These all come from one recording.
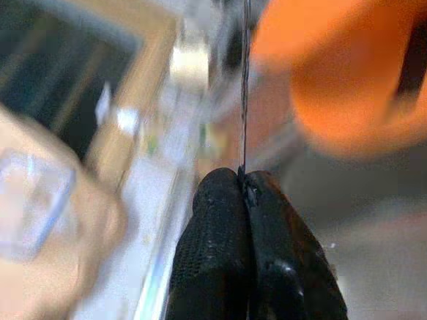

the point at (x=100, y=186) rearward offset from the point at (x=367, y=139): 31.5 centimetres
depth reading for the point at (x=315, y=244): 6.6 centimetres
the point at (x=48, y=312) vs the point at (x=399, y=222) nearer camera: The point at (x=399, y=222)
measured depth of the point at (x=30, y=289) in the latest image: 37.0 centimetres
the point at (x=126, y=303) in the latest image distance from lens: 42.1 centimetres
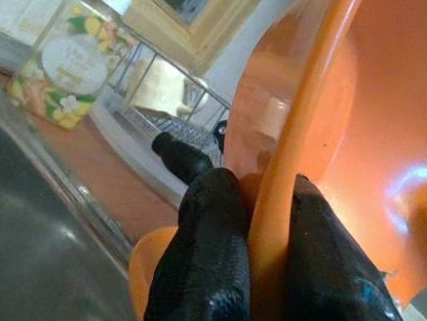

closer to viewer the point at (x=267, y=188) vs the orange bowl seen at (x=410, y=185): The point at (x=267, y=188)
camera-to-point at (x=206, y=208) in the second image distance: 7.1 centimetres
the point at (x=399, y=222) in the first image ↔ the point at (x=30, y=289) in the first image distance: 43.5 centimetres
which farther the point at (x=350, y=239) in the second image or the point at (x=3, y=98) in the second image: The point at (x=3, y=98) in the second image
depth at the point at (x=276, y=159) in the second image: 6.3 centimetres
